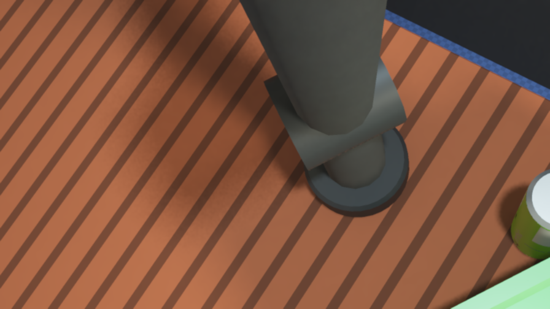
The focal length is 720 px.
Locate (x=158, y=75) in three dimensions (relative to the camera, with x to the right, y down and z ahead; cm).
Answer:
(-13.5, -9.1, 83.6)

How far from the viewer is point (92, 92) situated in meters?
0.85

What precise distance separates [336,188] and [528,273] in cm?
20.9

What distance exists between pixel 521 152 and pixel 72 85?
511 millimetres

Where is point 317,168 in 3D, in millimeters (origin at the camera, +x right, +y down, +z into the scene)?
(42, 14, 724)

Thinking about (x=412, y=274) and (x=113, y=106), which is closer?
(x=412, y=274)

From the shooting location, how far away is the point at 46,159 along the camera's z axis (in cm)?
83.3

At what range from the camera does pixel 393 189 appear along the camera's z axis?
2.306 feet

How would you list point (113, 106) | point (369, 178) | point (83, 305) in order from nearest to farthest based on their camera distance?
point (369, 178) < point (83, 305) < point (113, 106)

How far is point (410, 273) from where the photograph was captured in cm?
70.8

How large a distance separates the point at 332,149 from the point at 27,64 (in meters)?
0.48

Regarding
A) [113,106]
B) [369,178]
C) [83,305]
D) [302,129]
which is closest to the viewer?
[302,129]

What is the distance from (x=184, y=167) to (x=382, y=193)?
8.85 inches

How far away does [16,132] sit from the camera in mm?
852

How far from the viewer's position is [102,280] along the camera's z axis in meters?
0.77

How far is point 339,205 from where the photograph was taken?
70.9cm

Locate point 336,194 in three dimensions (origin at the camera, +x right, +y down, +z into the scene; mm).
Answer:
(60, 40, 712)

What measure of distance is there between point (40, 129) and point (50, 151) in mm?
32

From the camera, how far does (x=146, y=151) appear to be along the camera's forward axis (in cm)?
80.9

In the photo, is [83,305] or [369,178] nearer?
[369,178]

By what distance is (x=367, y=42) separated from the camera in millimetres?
307

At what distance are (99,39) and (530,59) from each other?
3.164ft
